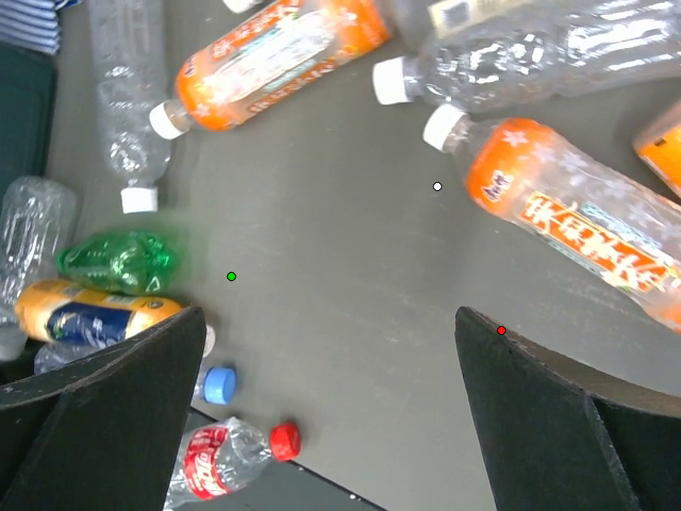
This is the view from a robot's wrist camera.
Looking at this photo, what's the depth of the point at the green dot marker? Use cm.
40.0
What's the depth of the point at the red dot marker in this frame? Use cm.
11.7
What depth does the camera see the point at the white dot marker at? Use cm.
32.6
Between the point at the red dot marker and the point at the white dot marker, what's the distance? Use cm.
22.5
